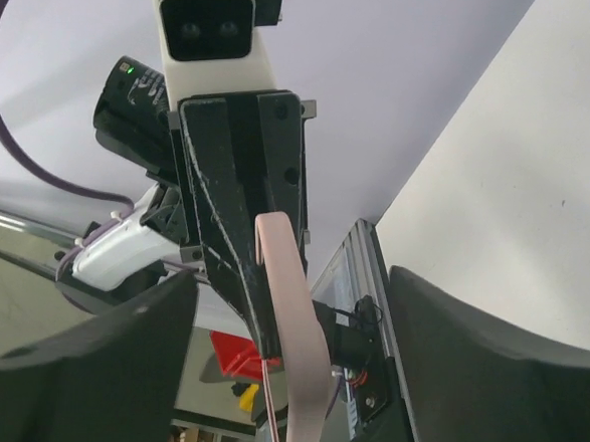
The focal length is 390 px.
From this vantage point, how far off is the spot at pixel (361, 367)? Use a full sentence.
The spot at pixel (361, 367) sits 588 millimeters from the camera.
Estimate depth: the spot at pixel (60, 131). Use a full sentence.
Seen from the camera, the spot at pixel (60, 131) lies at a depth of 724 millimeters.
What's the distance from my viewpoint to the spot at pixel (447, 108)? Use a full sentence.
The spot at pixel (447, 108) lies at roughly 705 millimeters from the camera.
